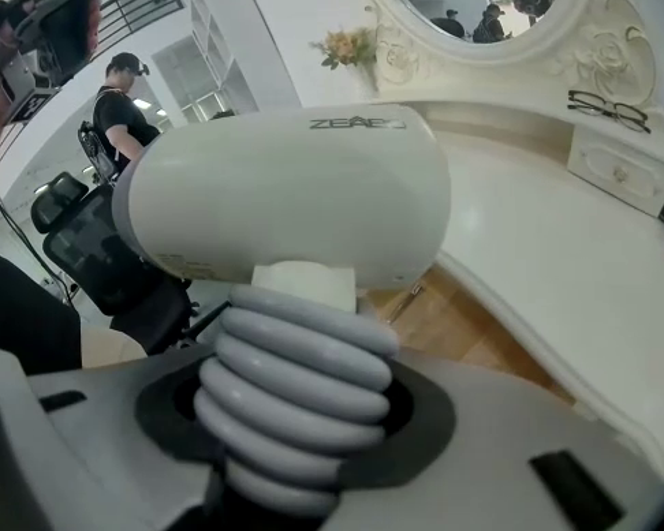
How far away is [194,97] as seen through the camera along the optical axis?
240.4 cm

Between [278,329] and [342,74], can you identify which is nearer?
[278,329]

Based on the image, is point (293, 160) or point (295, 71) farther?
point (295, 71)

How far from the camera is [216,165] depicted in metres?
0.07

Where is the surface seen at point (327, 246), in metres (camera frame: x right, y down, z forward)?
(-0.002, -0.008, 0.083)

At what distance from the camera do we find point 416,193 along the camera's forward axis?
75 millimetres

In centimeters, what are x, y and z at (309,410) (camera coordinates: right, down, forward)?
(-0.6, 4.8, 6.2)

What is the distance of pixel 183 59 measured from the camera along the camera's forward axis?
1.82 metres

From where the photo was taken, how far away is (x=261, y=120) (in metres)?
0.07

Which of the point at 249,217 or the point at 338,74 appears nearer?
the point at 249,217

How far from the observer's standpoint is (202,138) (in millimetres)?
71

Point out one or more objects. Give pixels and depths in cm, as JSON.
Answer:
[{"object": "hair dryer", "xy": [287, 198], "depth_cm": 7.3}]

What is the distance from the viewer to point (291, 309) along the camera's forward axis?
71 millimetres

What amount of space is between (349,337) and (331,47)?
78.9 cm

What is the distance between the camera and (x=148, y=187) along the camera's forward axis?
6.8cm

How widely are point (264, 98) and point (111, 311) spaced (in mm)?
1471

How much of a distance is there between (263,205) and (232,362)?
0.06 m

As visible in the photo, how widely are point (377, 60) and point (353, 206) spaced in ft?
2.29
